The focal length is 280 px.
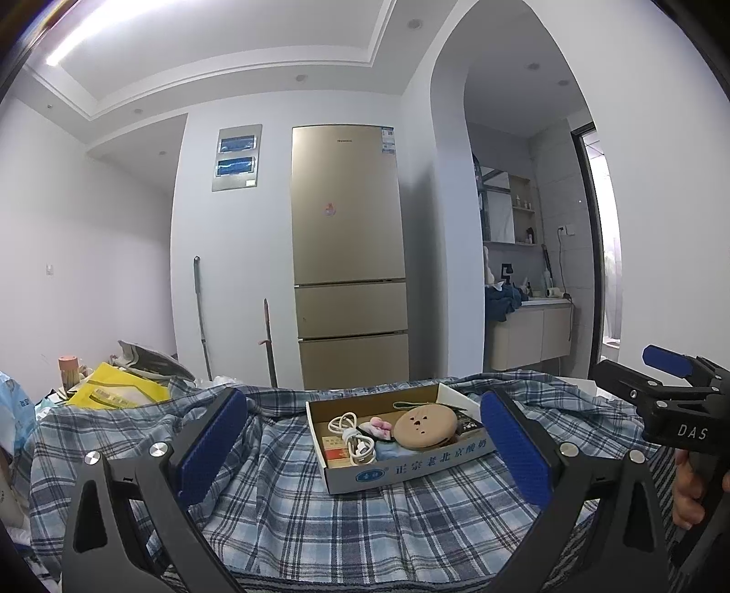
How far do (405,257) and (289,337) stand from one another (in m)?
0.911

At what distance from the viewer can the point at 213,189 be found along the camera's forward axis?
5.178 feet

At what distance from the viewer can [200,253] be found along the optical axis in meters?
1.603

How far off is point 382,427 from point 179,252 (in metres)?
1.848

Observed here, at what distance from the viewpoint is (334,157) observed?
1.215m

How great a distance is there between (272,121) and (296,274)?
128.6cm

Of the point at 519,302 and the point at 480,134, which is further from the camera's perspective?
the point at 480,134

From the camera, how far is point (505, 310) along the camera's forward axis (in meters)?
1.449

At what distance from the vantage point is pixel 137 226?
2.363 meters

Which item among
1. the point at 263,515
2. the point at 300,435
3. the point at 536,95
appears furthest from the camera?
the point at 536,95

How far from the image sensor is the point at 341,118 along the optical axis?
1.686m

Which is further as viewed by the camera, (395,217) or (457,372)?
(457,372)

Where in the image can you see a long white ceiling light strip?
(77, 39)

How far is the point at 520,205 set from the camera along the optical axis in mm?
1906

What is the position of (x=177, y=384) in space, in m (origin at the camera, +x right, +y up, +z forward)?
(-0.342, -0.140, 0.416)

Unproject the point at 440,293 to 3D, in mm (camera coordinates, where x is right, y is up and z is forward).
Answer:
(421, 83, 1531)

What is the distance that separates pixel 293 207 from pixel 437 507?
49.32 inches

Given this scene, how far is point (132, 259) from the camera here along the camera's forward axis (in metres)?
2.310
